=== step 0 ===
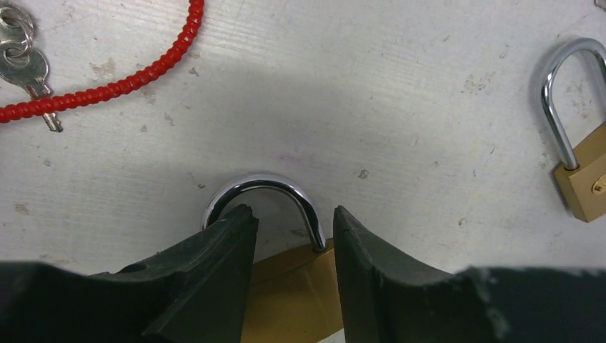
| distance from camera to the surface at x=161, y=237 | 14.5 centimeters. |
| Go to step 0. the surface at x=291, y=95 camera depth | 14.0 centimeters. |
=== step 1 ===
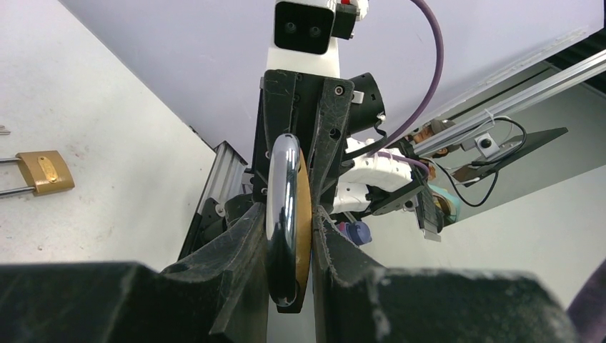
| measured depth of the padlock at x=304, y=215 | 11.6 centimeters. |
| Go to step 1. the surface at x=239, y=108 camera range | 75.4 centimeters. |
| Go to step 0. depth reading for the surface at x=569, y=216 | 21.3 centimeters. |
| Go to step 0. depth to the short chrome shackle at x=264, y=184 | 14.6 centimeters. |
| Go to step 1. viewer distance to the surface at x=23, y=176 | 38.0 centimeters. |
